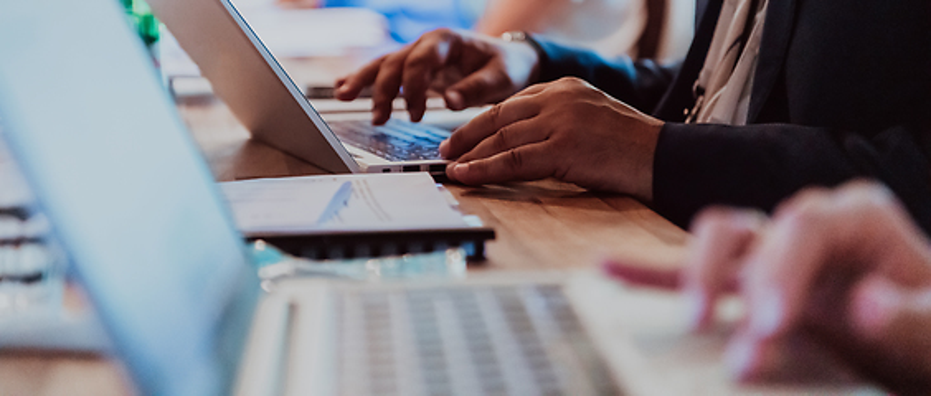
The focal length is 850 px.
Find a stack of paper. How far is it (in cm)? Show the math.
Position in the image: (340, 203)
Edges: (231, 203), (453, 203)
Apparent size = 453 - 231 = 222 px
Physical size ≈ 19.0 cm
Depth = focal length * physical size / apparent size = 850 * 19.0 / 222 = 72.7 cm
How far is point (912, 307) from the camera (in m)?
0.547
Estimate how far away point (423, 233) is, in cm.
66.8
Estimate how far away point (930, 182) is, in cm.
78.9
